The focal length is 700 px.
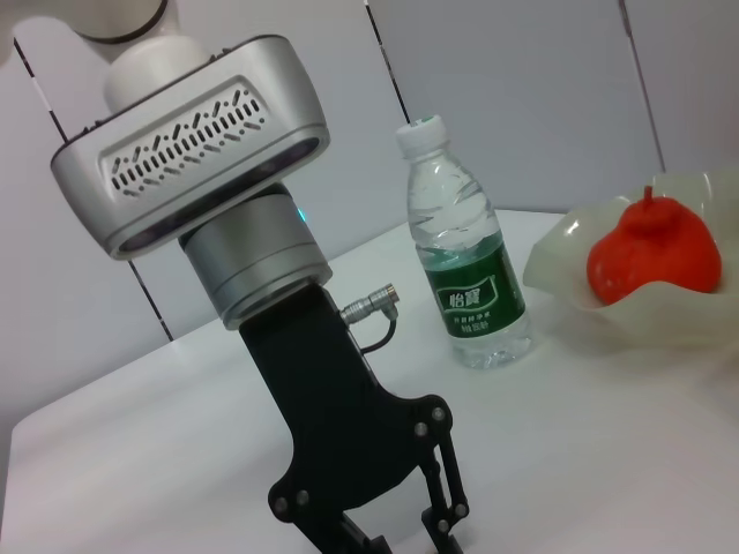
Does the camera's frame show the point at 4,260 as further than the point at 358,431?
Yes

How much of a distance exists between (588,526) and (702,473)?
2.36 inches

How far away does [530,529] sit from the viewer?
0.340 meters

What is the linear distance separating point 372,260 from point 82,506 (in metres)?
0.437

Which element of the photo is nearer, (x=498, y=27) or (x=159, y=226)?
(x=159, y=226)

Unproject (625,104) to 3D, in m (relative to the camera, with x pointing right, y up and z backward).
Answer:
(0.218, 0.153, -0.618)

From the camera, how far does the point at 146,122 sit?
0.852ft

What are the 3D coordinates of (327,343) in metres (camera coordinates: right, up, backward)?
(-0.021, -0.028, -0.296)

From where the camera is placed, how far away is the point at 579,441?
389 millimetres

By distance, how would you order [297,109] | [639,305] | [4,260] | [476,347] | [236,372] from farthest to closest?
[4,260]
[236,372]
[476,347]
[639,305]
[297,109]

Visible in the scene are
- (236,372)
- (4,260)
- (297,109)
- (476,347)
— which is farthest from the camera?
(4,260)

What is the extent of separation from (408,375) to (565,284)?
0.446 feet

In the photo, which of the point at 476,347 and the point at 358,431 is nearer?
the point at 358,431

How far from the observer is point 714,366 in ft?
1.334

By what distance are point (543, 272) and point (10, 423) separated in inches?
25.17

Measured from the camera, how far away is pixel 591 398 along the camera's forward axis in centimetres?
42.2

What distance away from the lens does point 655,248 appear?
0.466 metres

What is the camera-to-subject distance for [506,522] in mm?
351

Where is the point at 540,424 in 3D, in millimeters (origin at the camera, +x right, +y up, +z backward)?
(97, -86, -417)

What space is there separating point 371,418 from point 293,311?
5.6 cm

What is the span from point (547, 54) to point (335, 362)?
483mm

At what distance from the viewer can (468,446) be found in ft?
1.386

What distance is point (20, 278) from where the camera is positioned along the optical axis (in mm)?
789
